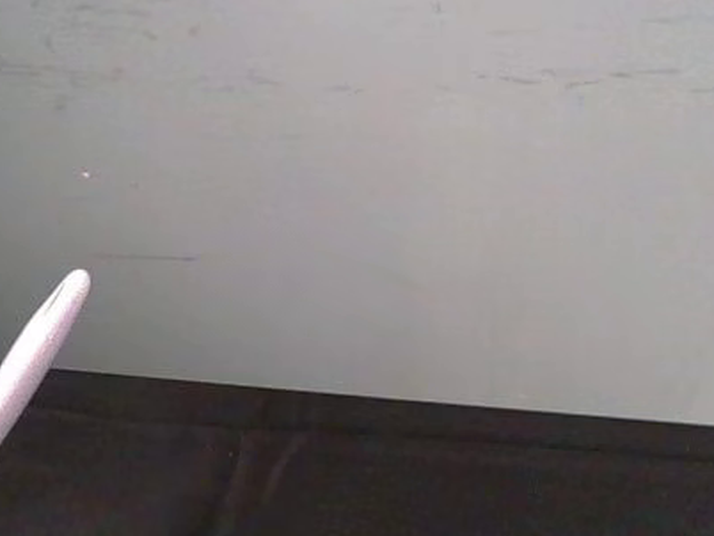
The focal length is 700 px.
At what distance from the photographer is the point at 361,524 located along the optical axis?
0.323m

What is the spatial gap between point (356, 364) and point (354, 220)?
169 millimetres

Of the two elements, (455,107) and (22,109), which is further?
(22,109)

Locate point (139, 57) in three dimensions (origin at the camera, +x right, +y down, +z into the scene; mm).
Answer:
(-206, -199, 661)

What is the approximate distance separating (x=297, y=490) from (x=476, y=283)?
0.412 metres

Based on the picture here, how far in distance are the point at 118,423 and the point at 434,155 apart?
15.73 inches

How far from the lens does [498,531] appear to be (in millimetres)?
322

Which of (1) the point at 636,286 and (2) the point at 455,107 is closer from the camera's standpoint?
(2) the point at 455,107

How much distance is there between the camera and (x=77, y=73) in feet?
2.212

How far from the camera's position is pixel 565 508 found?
0.335 meters

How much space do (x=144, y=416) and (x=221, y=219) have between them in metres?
0.357

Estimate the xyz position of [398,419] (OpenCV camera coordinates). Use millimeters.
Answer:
(23, 85, 391)

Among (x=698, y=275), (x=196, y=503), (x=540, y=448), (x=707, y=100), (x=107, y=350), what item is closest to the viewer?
(x=196, y=503)

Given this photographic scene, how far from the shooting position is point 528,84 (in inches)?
24.88

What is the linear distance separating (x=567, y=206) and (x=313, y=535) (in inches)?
17.85

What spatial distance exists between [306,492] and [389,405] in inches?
3.24

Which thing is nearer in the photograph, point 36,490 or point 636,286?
point 36,490

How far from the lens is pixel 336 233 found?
710 mm

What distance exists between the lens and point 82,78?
675mm

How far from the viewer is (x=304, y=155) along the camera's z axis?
68.1 cm

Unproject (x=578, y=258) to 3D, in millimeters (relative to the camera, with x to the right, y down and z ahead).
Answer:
(212, -9, 691)

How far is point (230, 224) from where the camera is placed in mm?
721

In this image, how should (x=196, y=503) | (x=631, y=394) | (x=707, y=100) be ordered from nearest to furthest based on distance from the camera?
(x=196, y=503) → (x=707, y=100) → (x=631, y=394)
